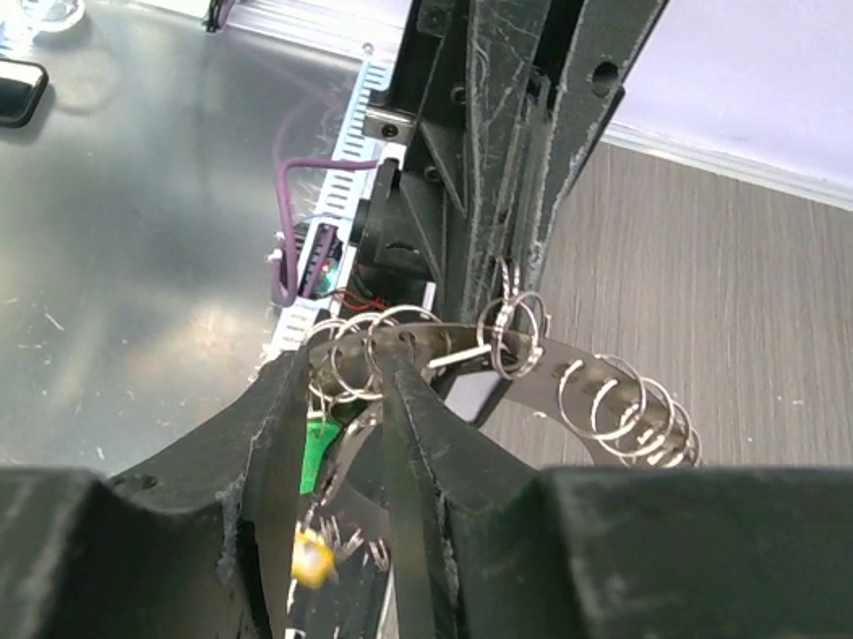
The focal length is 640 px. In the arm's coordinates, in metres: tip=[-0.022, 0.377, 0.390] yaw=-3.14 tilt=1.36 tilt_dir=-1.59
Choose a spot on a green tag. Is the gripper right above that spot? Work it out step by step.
Green tag: pixel (321, 432)
Spot straight below the gripper: (329, 420)
Error right in the picture ~ -0.002 m
Error up in the picture ~ -0.002 m
Picture right, in the arm's axes = (cos(yaw), sin(yaw)) = (cos(-3.14), sin(-3.14)) = (-1.000, -0.002)
Picture up, in the arm's axes = (-sin(yaw), cos(yaw)) = (0.002, -1.000)
Move = error right * picture right + error up * picture up = -0.002 * (-1.000, -0.002) + (-0.002) * (0.002, -1.000) = (0.002, 0.002) m
Target = tip + move = (-0.022, 0.377) + (0.002, 0.002) = (-0.020, 0.379) m
Length of the move = sqrt(0.002**2 + 0.002**2) = 0.003 m
Lined up (within 0.02 m)? 0.003 < 0.02, so yes
